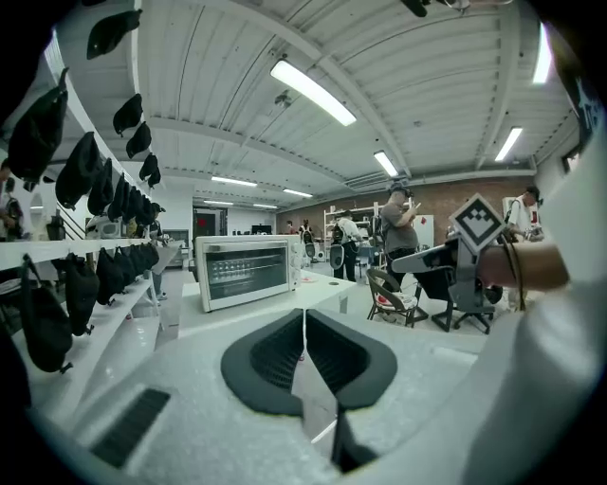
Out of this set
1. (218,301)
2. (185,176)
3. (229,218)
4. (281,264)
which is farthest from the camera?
(229,218)

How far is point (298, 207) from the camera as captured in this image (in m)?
5.336

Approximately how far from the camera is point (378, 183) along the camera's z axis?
13.022 feet

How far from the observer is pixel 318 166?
140.34 inches

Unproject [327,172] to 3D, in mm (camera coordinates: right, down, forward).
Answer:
(695, -1925, 3858)

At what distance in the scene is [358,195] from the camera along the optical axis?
4.717 meters

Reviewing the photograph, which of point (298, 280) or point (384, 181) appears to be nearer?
point (298, 280)

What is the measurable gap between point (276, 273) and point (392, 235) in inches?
58.91

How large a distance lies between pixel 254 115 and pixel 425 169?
14.369ft

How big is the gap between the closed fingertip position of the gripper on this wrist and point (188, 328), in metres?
0.456

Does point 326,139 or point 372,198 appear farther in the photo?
point 372,198

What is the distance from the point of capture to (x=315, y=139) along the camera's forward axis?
2.481 m

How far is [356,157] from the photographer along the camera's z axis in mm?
3097

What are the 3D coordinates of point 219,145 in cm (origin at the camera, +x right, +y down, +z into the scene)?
(-171.8, -194.3, 237.9)

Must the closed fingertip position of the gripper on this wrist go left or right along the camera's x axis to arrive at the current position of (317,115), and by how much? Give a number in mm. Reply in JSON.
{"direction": "right", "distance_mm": 209}

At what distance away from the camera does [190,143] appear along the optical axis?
2.091 m

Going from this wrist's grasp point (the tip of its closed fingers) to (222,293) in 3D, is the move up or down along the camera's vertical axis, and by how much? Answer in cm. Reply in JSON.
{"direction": "down", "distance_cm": 13.9}

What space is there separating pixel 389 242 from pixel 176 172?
195.10 inches

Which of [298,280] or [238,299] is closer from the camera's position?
[238,299]

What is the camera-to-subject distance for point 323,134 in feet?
7.564

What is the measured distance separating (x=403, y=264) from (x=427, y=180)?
4.787m

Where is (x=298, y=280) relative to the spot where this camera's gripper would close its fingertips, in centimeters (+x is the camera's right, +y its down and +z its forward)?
(-3.2, 14.0, 54.9)

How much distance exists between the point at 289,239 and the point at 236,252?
0.753 feet

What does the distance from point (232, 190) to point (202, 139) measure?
7.618 feet

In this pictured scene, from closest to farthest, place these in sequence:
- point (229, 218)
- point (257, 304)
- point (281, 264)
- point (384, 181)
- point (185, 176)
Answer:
point (257, 304) < point (281, 264) < point (185, 176) < point (384, 181) < point (229, 218)

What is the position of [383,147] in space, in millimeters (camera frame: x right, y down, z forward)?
(1719, -1992, 2525)

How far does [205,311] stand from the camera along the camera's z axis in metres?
0.402
